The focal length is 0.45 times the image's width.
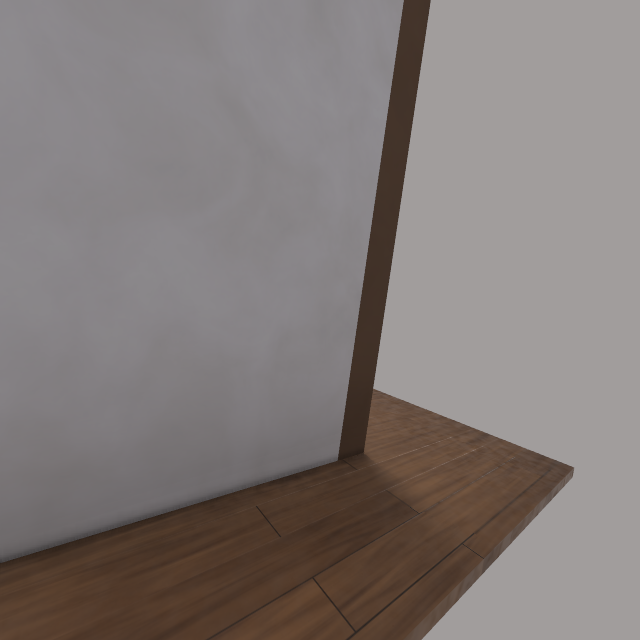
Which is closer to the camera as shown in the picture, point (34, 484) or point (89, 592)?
point (89, 592)

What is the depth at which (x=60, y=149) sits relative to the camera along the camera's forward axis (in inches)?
24.35

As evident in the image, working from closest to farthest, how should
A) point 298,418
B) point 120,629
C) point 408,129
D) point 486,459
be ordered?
1. point 120,629
2. point 298,418
3. point 408,129
4. point 486,459

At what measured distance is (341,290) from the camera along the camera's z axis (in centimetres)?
115.3

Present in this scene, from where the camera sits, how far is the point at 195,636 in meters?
0.556

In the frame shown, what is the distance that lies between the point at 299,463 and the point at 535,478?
1055 millimetres

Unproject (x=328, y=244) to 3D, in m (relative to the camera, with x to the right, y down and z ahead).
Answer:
(0.030, -0.268, 1.085)

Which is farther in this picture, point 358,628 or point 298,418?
point 298,418

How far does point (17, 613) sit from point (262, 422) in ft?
1.997

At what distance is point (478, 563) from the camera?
817 millimetres

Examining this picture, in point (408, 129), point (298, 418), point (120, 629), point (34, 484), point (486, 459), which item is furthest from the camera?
point (486, 459)

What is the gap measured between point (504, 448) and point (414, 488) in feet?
2.651

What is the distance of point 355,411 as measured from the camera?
129.1 cm

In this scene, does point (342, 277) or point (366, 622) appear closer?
point (366, 622)

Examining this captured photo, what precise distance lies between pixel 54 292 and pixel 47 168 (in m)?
0.247

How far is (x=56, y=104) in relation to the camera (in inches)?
23.88

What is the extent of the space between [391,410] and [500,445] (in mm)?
624

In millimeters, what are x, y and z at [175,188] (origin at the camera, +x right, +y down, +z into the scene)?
(-358, -326, 758)

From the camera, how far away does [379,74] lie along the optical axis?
113.5cm

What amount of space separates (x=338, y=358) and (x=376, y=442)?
0.573 metres

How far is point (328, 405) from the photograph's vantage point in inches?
46.70

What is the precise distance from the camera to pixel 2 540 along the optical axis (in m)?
0.638

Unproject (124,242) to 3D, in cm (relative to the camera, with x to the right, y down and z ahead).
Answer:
(-45.1, -17.9, 70.6)
